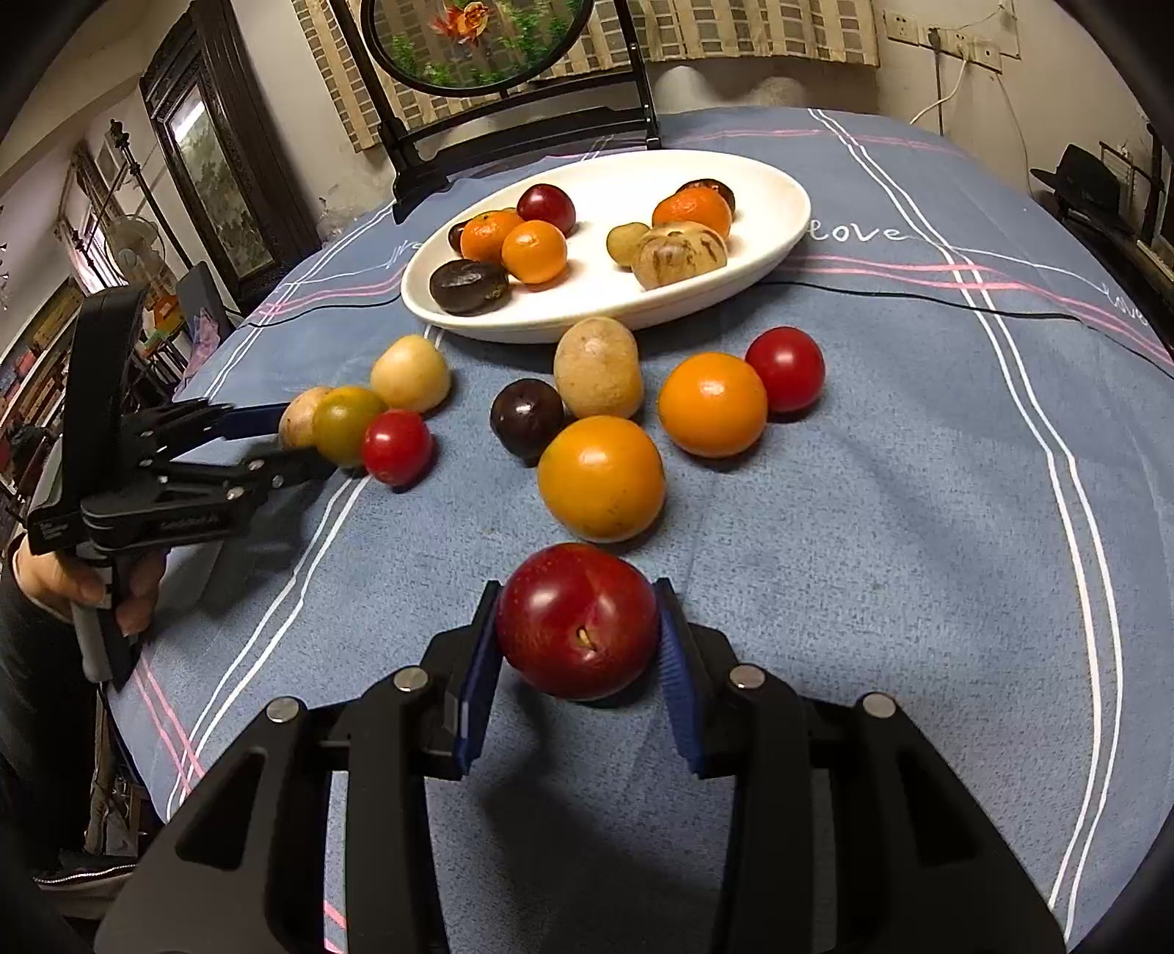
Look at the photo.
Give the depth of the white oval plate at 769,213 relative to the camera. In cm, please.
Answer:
22.5cm
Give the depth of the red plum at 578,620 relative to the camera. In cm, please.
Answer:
9.5cm
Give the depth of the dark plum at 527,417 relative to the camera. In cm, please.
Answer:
15.8cm
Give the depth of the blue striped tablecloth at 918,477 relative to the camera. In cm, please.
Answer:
12.2cm
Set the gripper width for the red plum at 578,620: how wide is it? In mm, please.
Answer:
39mm
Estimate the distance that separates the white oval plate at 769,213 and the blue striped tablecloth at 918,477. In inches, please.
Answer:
7.6in
